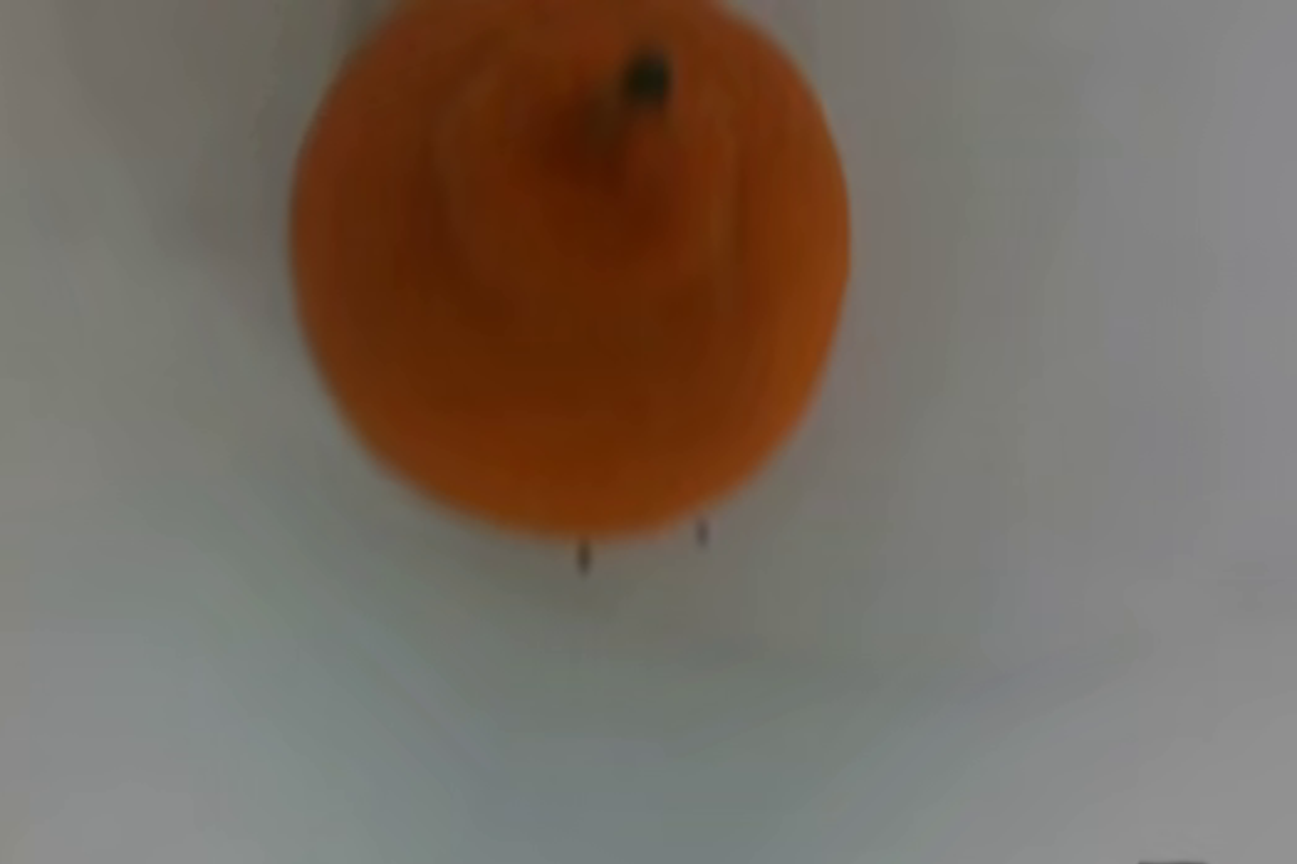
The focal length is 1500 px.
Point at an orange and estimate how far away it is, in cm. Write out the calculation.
Position in the image: (570, 258)
Endpoints: (295, 276), (845, 276)
Size in pixels = 845 − 295 = 550 px
True size ≈ 9.1 cm
Distance = focal length × true size ÷ size in pixels = 1500 × 9.1 ÷ 550 = 24.8 cm
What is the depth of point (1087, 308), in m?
0.26
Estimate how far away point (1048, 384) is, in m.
0.26
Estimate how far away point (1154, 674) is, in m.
0.27
